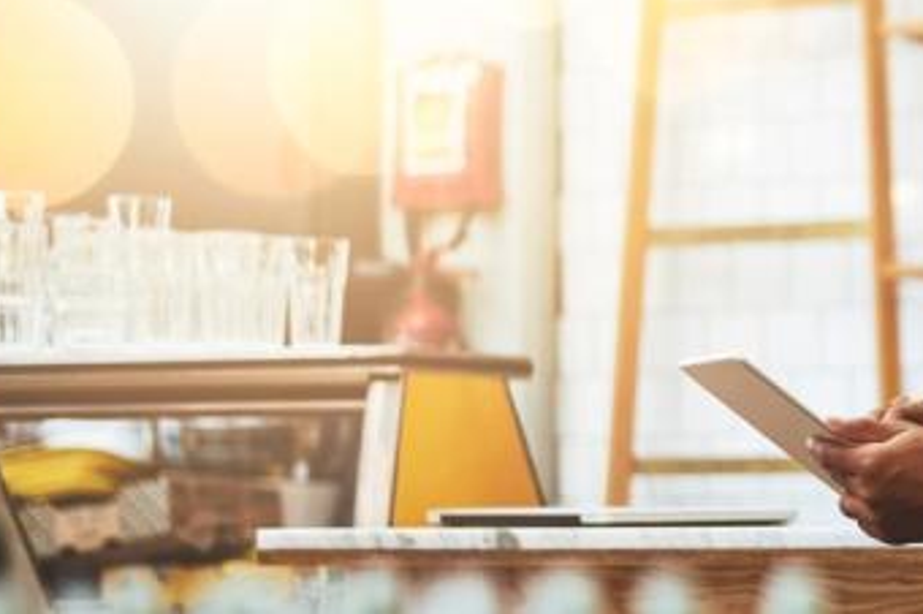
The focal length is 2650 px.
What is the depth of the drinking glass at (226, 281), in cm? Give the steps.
Endpoints: (226, 231), (226, 345)
Real size ≈ 15.8 cm
Apparent size = 345 - 231 = 114 px
Distance from the camera = focal length * real size / apparent size = 2650 * 15.8 / 114 = 367.3 cm
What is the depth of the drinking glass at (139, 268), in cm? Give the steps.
Endpoints: (139, 193), (139, 343)
Real size ≈ 20.6 cm
Apparent size = 343 - 193 = 150 px
Distance from the camera = focal length * real size / apparent size = 2650 * 20.6 / 150 = 363.9 cm
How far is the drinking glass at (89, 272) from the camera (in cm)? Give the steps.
Endpoints: (90, 215), (87, 347)
Real size ≈ 18.1 cm
Apparent size = sqrt((90 - 87)^2 + (347 - 215)^2) = 132 px
Distance from the camera = focal length * real size / apparent size = 2650 * 18.1 / 132 = 363.4 cm
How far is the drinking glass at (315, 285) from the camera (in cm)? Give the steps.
Endpoints: (323, 237), (311, 346)
Real size ≈ 15.4 cm
Apparent size = sqrt((323 - 311)^2 + (346 - 237)^2) = 110 px
Distance from the camera = focal length * real size / apparent size = 2650 * 15.4 / 110 = 371.0 cm
